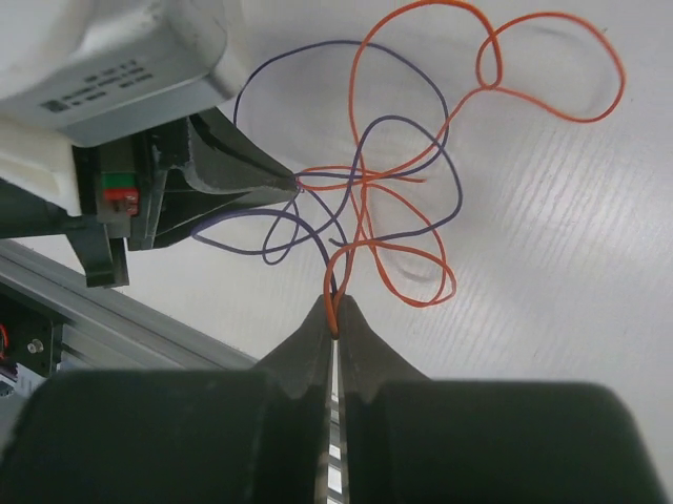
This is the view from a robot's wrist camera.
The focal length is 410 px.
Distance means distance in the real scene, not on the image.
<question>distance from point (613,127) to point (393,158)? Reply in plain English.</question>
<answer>Straight-line distance, point (613,127) to point (393,158): 112mm.</answer>
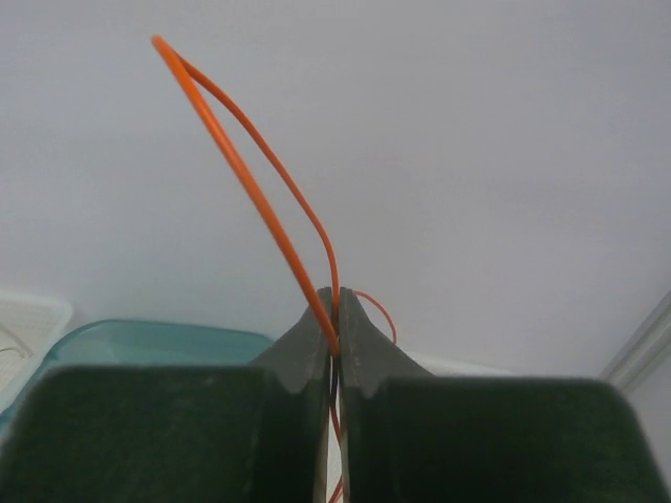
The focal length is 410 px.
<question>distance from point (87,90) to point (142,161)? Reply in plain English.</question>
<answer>Straight-line distance, point (87,90) to point (142,161): 89mm.</answer>
